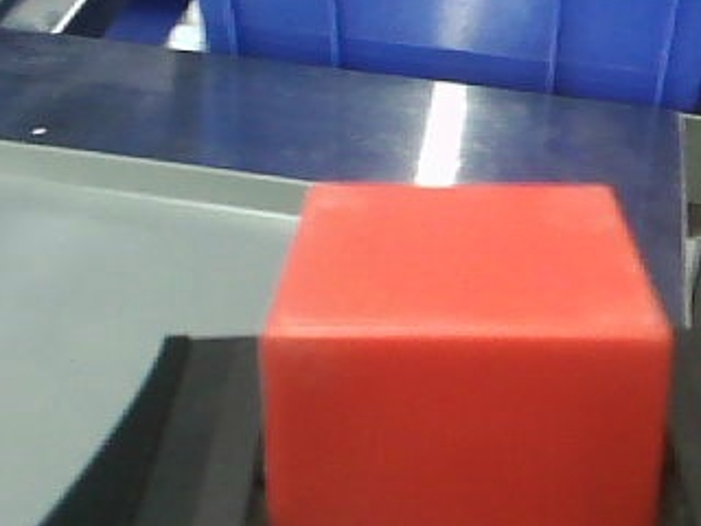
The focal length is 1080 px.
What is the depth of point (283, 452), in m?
0.086
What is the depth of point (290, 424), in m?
0.085
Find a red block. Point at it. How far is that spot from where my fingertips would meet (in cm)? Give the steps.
Where the fingertips would meet: pixel (456, 383), depth ≈ 12.0 cm
Red block: pixel (467, 336), depth ≈ 8.4 cm
Ahead = object depth − fingertip depth = 8.4 − 12.0 = -3.6 cm
Right of the fingertips ≈ 0.1 cm
Down from the fingertips ≈ -1.3 cm
Straight-line distance = √(ahead² + right² + down²) = √((-3.6)² + 0.1² + (-1.3)²) = 3.8 cm
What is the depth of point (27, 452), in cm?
40.0
